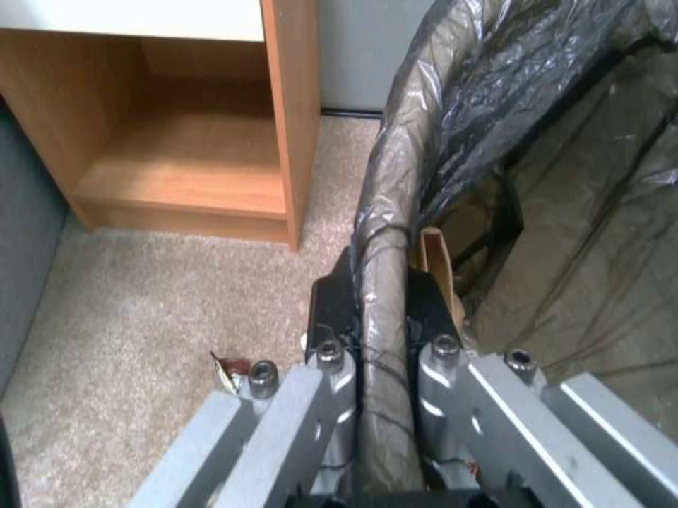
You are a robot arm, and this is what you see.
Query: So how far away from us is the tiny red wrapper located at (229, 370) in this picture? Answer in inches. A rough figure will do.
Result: 20 in
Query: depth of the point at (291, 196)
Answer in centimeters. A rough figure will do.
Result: 56 cm
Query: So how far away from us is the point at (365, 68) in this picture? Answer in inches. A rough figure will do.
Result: 28 in
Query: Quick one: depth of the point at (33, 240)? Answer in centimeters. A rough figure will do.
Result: 56 cm
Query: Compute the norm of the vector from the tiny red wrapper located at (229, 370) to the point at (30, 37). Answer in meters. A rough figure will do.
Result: 0.47 m
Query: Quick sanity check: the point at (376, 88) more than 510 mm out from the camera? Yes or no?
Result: yes
